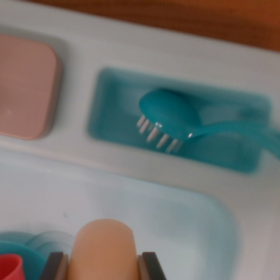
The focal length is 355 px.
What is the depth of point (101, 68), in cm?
19.4
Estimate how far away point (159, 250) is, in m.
0.254
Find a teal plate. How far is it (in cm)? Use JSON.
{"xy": [32, 264], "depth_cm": 24.2}
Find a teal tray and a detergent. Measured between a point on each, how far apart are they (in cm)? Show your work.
Teal tray: at (113, 113), depth: about 23.0 cm
Detergent: at (104, 251), depth: about 13.6 cm
Offset in the image plane: about 6.0 cm
Depth offset = 23.0 - 13.6 = 9.4 cm
Distance = sqrt(offset in the image plane^2 + depth offset^2) = sqrt(6.0^2 + 9.4^2) = 11.2 cm
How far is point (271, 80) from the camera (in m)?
0.186
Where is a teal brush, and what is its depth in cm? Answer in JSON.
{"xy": [171, 120], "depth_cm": 19.9}
